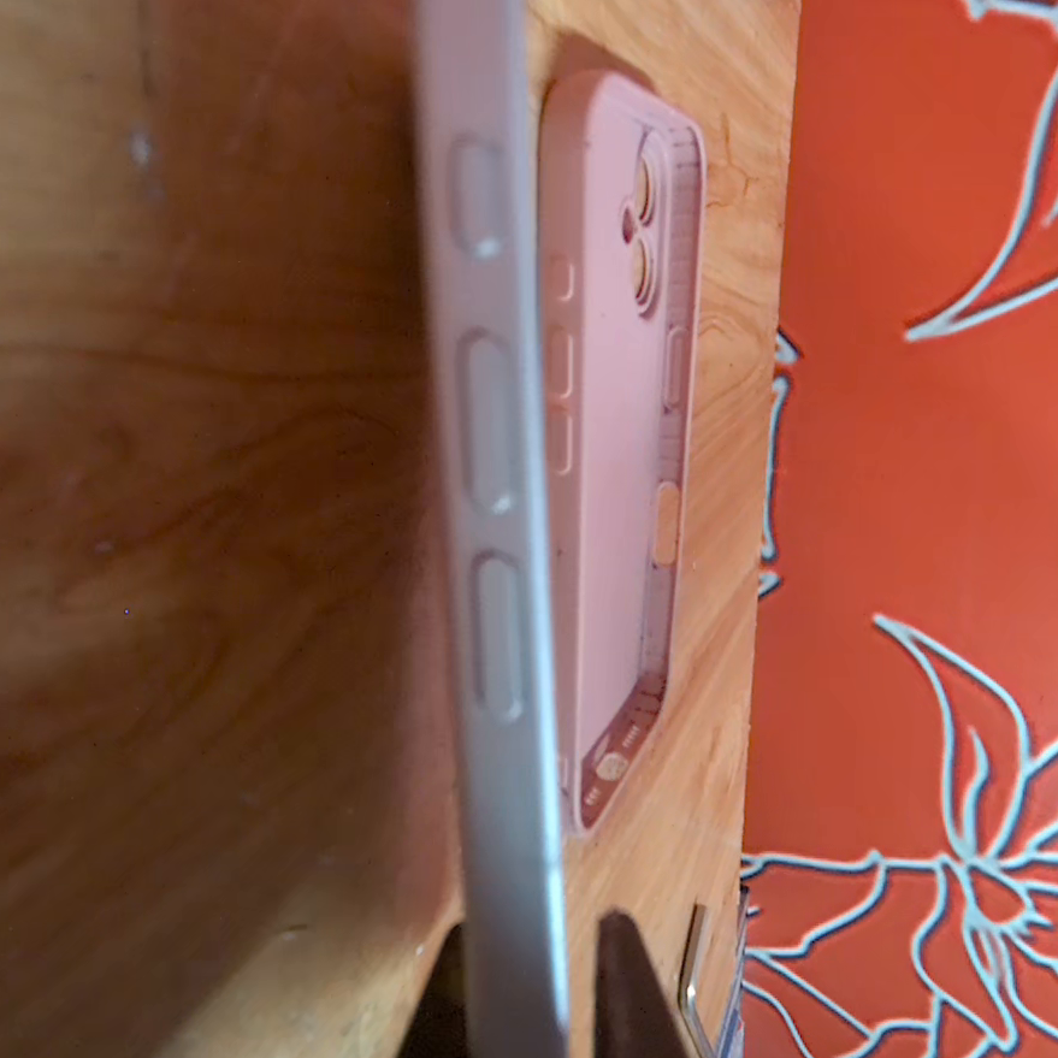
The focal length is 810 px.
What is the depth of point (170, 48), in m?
0.07
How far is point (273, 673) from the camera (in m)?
0.10
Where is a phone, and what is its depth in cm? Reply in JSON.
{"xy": [521, 801], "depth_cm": 6.1}
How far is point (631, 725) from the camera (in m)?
0.21
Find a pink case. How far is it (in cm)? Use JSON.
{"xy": [618, 329], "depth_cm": 18.0}
